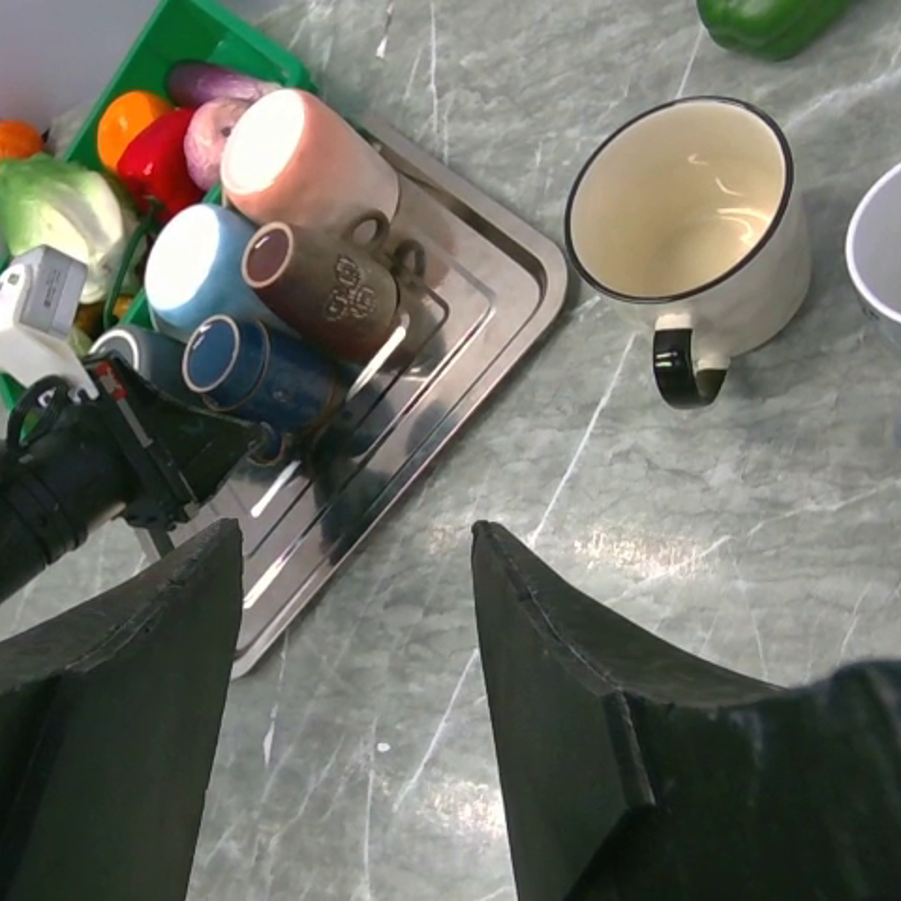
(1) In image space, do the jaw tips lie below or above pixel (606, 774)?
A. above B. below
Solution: A
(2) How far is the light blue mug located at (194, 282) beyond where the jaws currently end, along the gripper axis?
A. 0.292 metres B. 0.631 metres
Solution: A
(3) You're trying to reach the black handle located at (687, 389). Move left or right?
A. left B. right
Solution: B
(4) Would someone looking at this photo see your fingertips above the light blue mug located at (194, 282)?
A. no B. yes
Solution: A
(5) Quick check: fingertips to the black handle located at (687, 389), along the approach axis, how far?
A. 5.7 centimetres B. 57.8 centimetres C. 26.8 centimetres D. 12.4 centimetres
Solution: D
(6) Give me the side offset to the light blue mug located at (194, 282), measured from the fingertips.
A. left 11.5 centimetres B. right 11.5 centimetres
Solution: A
